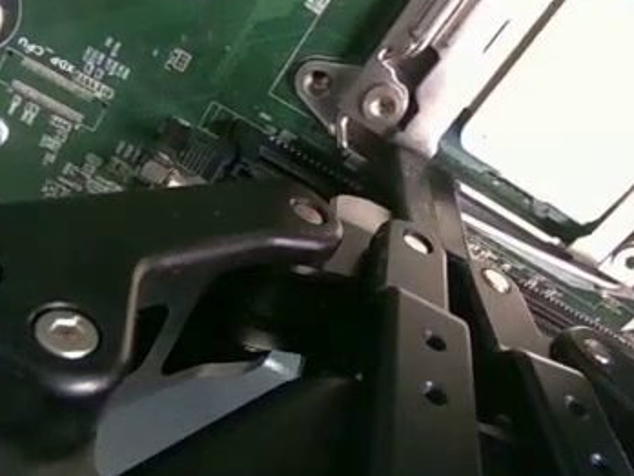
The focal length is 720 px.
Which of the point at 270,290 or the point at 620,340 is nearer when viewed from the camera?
the point at 270,290

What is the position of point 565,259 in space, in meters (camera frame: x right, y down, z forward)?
(0.060, 0.005, 0.170)

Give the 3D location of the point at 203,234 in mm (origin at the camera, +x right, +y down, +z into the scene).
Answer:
(-15, -1, 95)

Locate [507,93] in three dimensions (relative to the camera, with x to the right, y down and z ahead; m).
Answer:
(0.038, -0.028, 0.140)

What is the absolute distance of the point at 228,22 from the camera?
0.142 metres

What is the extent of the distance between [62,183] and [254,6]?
5.9 centimetres

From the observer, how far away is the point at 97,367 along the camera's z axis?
70mm

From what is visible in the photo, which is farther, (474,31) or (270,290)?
(474,31)

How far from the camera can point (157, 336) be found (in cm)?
9.5

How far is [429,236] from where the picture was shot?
12.2cm

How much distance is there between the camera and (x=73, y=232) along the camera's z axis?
3.33 inches

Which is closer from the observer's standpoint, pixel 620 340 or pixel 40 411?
pixel 40 411

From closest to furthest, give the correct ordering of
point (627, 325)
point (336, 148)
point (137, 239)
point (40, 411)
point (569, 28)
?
point (40, 411), point (137, 239), point (569, 28), point (336, 148), point (627, 325)

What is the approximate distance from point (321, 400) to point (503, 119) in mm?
82

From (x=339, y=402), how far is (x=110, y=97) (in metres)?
0.094

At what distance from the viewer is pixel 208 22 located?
142 millimetres

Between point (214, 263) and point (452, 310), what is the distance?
0.044 meters

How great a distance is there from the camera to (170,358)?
0.103 m

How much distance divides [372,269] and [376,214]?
2.4 centimetres

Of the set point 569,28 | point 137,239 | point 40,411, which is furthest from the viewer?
point 569,28

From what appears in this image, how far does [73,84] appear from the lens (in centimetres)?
15.0

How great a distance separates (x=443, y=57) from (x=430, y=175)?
2.5 centimetres

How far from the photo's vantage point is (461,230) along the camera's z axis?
5.33 inches
